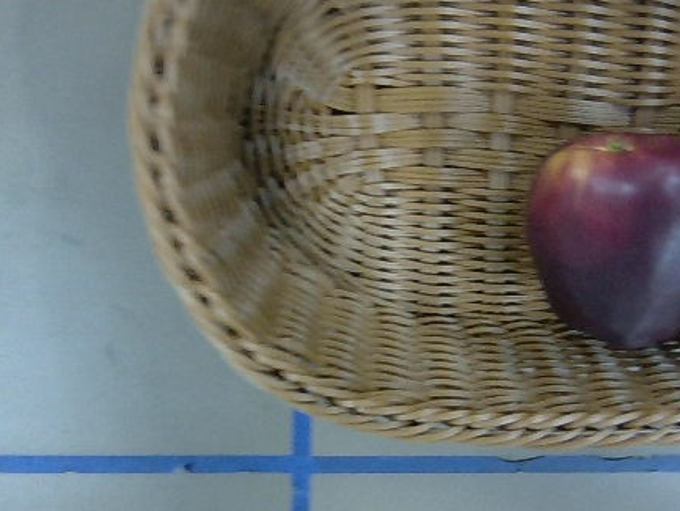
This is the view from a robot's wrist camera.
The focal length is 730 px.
Say which is nearer to the lens: the point at <129, 411> or the point at <655, 235>. Return JSON. Answer: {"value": "point at <655, 235>"}
Length of the straight line joining the point at <308, 58> and the point at <655, 235> in cm? Return JSON. Answer: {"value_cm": 16.3}
Could you figure out which of the point at <270, 447> and the point at <74, 30> is farther away? Return JSON. Answer: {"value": "point at <270, 447>"}
How much distance separates the camera from the point at <410, 46> in cm? Return JSON. Answer: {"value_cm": 32.4}
Depth reading at the point at <121, 30> in cm? Return JSON. Answer: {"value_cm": 31.9}
Check: the point at <308, 58> nearer than 14 centimetres to camera? Return JSON. Answer: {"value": false}
I want to know how far the point at <129, 411> is from the point at <121, 30>. I need it in cm. Return JSON. Answer: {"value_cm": 17.9}
